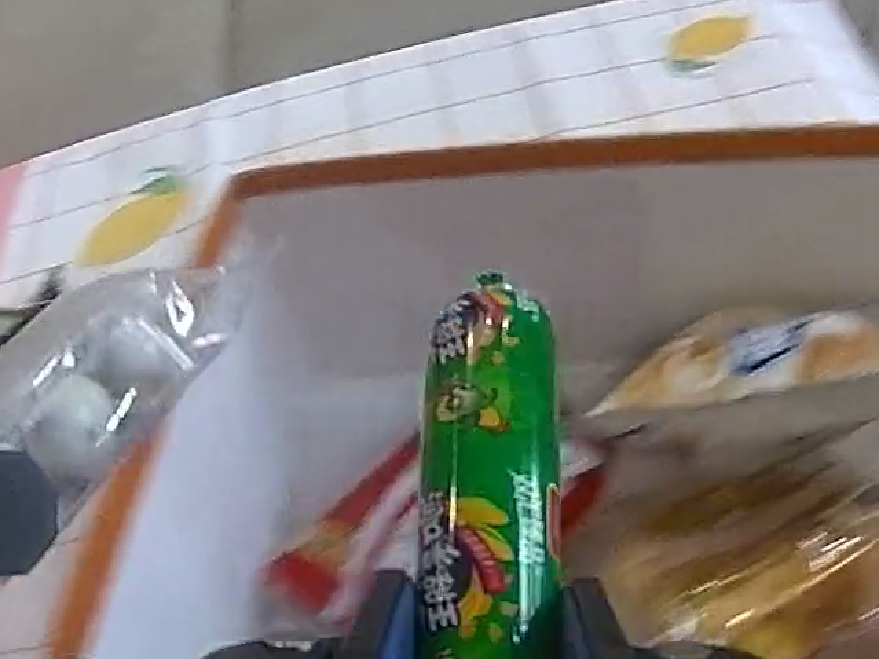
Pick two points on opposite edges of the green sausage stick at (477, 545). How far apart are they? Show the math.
True size ≈ 1.9 cm
Edge pixels: (418, 546), (558, 545)
Apparent size = √((558 − 418)² + (546 − 545)²) = 140 px
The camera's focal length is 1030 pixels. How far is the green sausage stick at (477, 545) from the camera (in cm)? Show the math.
Distance = focal length × true size ÷ apparent size = 1030 × 1.9 ÷ 140 = 14.0 cm
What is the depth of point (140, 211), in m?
0.541
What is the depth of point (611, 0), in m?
0.611
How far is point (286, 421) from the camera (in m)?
0.391
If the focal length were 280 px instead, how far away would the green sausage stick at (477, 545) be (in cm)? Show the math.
Distance = focal length × true size ÷ apparent size = 280 × 1.9 ÷ 140 = 3.8 cm
